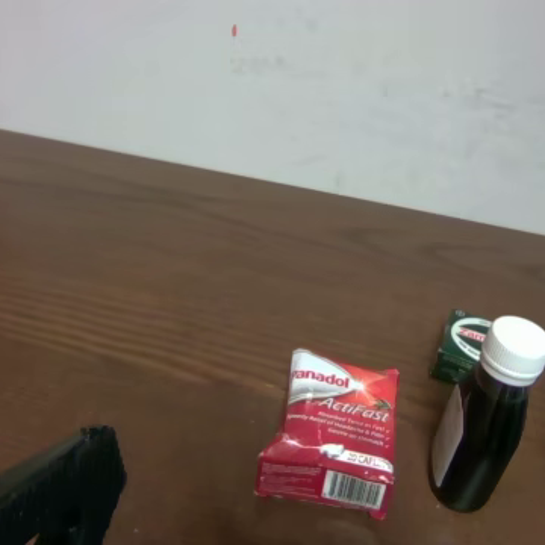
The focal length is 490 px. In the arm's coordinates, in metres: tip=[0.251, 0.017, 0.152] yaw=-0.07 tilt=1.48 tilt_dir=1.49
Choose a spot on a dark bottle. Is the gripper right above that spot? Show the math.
Dark bottle: pixel (485, 414)
Where the gripper would land: below the picture
Gap right in the picture ~ 0.086 m
Gap up in the picture ~ 0.103 m
Picture right, in the arm's axes = (cos(yaw), sin(yaw)) = (cos(-0.07), sin(-0.07)) = (0.998, -0.070)
Picture up, in the arm's axes = (-sin(yaw), cos(yaw)) = (0.070, 0.998)
Move = gap right * picture right + gap up * picture up = 0.086 * (0.998, -0.070) + 0.103 * (0.070, 0.998) = (0.093, 0.097) m
Target = tip + move = (0.251, 0.017) + (0.093, 0.097) = (0.344, 0.114) m
Length of the move = sqrt(0.093**2 + 0.097**2) = 0.134 m
Lined up (within 0.02 m)? 0.134 >= 0.02, so no
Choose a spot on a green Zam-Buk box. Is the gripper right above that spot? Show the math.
Green Zam-Buk box: pixel (465, 332)
Where the gripper would land: below the picture
Gap right in the picture ~ 0.117 m
Gap up in the picture ~ 0.230 m
Picture right, in the arm's axes = (cos(yaw), sin(yaw)) = (cos(-0.07), sin(-0.07)) = (0.998, -0.070)
Picture up, in the arm's axes = (-sin(yaw), cos(yaw)) = (0.070, 0.998)
Move = gap right * picture right + gap up * picture up = 0.117 * (0.998, -0.070) + 0.230 * (0.070, 0.998) = (0.133, 0.221) m
Target = tip + move = (0.251, 0.017) + (0.133, 0.221) = (0.384, 0.238) m
Length of the move = sqrt(0.133**2 + 0.221**2) = 0.258 m
Lined up (within 0.02 m)? 0.258 >= 0.02, so no
